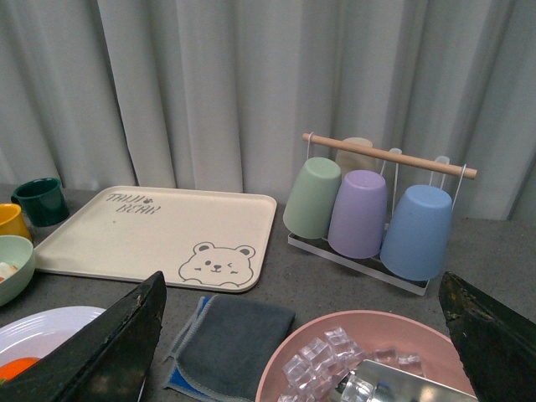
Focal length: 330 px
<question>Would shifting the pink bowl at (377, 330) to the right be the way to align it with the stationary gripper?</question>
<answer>No.</answer>
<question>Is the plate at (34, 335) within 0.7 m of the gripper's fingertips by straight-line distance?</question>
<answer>Yes.</answer>
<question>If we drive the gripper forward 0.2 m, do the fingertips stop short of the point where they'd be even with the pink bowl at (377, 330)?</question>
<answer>No.</answer>
